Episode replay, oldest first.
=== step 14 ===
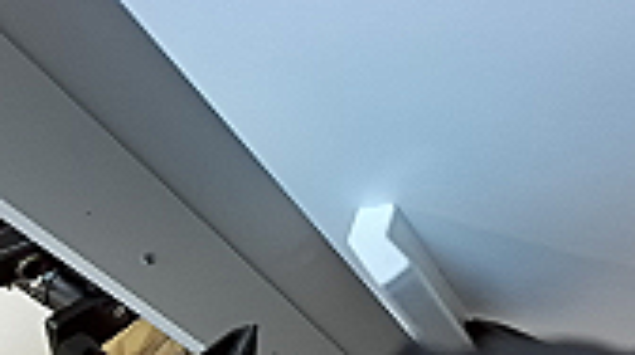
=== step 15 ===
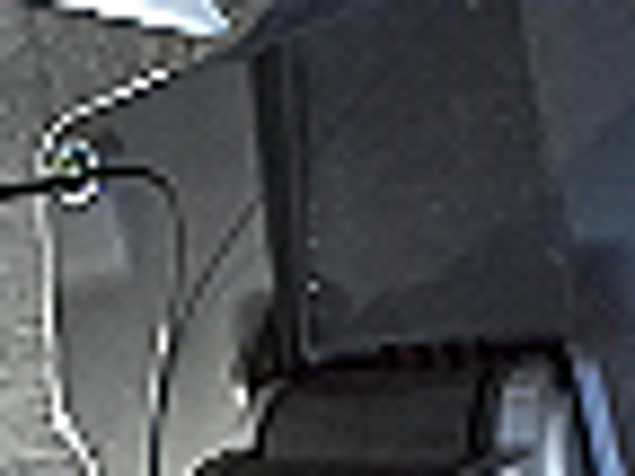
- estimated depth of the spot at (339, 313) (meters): 0.544
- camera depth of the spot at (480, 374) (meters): 0.425
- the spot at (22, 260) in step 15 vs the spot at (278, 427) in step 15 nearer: spot at (278, 427) in step 15
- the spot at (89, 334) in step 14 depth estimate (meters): 0.272
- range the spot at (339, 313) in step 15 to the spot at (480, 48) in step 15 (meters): 0.199
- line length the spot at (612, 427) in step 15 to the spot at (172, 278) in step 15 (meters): 0.316
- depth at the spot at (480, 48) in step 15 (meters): 0.525
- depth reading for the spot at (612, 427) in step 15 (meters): 0.411
